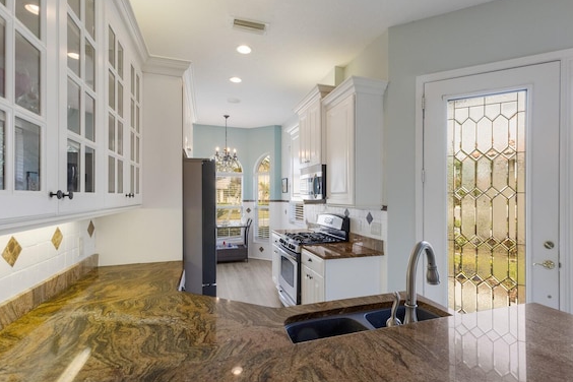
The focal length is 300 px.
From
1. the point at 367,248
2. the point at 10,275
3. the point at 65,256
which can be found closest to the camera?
the point at 10,275

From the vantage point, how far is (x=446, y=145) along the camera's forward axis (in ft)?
7.46

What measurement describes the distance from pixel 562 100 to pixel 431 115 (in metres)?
0.79

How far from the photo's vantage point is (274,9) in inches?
92.8

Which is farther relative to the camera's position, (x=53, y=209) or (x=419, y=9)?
(x=419, y=9)

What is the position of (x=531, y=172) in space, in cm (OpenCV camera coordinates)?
(167, -13, 194)

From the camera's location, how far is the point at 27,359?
96 cm

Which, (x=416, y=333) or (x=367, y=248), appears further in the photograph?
(x=367, y=248)

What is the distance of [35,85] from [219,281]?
426 centimetres

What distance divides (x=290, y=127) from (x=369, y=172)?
3294 mm

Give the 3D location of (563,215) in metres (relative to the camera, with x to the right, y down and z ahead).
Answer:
(1.80, 0.16, 1.84)

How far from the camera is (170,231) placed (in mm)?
2290

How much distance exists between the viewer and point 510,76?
2021mm

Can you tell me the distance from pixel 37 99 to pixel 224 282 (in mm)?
4167

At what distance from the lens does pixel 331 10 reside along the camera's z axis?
235cm

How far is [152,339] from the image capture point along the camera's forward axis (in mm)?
1082

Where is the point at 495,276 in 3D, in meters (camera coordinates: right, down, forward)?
(1.53, 0.63, 2.09)

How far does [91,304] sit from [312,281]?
5.91ft

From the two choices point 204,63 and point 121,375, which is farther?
point 204,63

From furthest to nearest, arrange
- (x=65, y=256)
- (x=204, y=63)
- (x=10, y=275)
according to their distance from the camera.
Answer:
1. (x=204, y=63)
2. (x=65, y=256)
3. (x=10, y=275)

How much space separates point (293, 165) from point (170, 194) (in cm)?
268

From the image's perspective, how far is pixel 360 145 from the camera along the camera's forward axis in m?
2.60

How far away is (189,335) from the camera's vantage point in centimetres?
110
